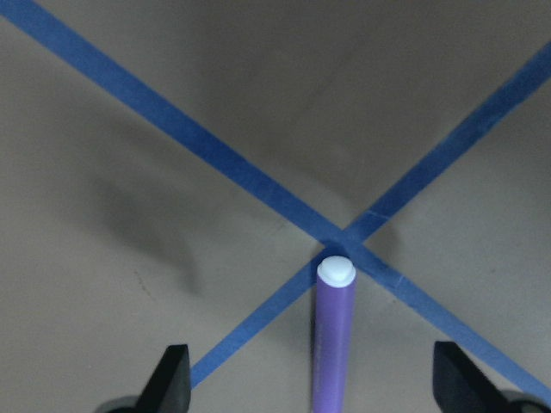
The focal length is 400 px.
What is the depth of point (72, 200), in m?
0.15
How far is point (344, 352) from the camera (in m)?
0.18
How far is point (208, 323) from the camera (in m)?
0.18
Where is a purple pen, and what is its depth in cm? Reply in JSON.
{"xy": [336, 288], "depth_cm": 15.5}
